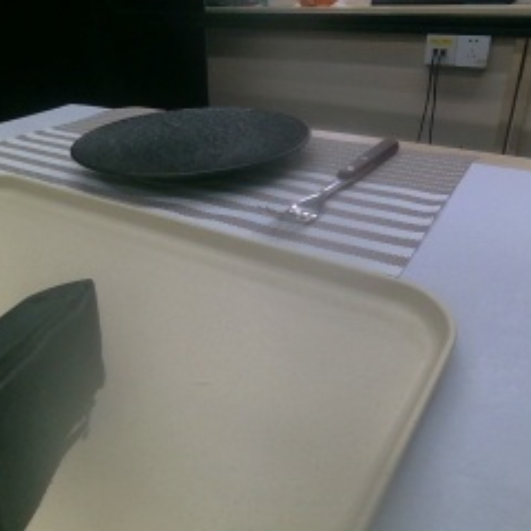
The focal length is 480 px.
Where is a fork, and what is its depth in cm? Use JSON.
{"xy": [304, 211], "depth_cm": 33.2}
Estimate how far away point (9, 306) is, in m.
0.241
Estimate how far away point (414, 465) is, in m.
0.159
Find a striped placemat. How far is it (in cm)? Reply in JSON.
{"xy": [372, 226], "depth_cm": 31.0}
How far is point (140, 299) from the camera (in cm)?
24.2
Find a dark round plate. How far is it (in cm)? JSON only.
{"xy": [184, 144], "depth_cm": 45.4}
